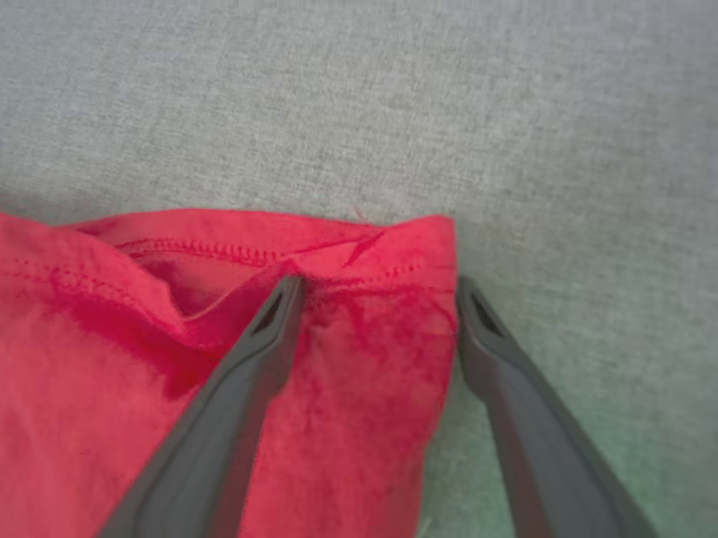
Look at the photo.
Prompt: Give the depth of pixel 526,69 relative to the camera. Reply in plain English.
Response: The depth is 3.9 inches.

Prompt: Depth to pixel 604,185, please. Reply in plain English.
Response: 3.6 inches or so.

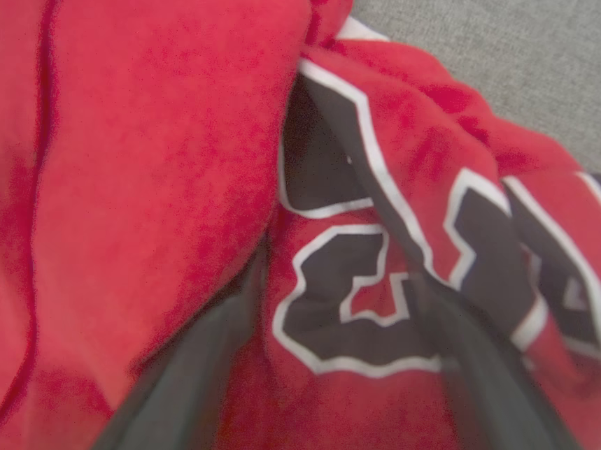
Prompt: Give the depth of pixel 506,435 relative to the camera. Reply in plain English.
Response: The depth is 2.0 inches.

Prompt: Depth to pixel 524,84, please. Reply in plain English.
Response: 4.1 inches or so.

